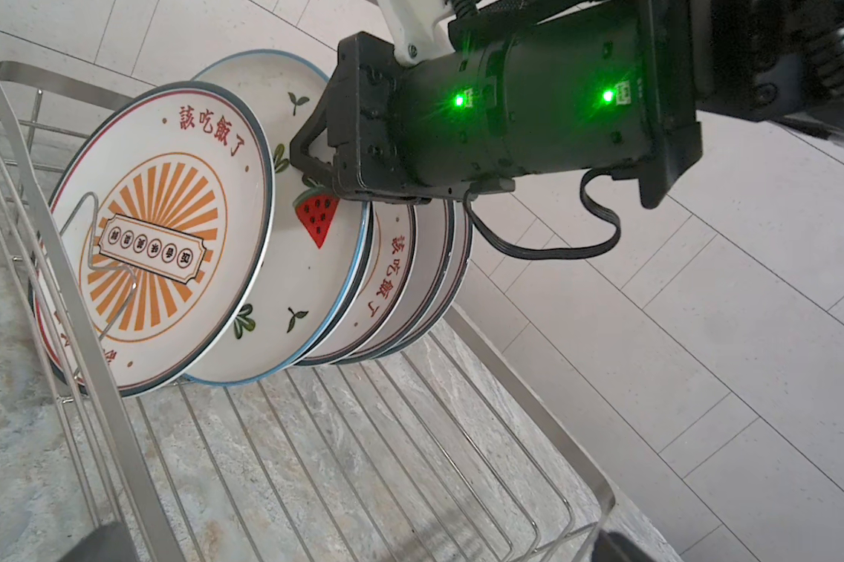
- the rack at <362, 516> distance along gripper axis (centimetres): 18.4
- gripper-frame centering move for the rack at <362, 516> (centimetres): right 0.5 and down 22.5
